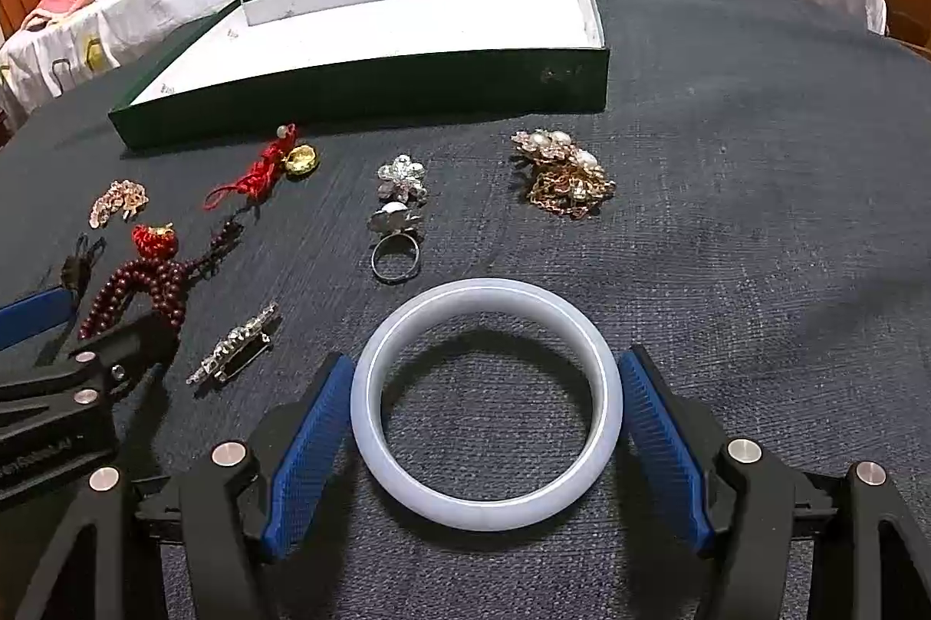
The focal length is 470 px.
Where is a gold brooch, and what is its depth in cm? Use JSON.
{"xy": [572, 185], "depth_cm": 17.6}
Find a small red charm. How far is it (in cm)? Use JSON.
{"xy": [155, 243], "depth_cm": 17.8}
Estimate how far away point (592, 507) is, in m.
0.10
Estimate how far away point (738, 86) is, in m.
0.23
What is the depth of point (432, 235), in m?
0.18
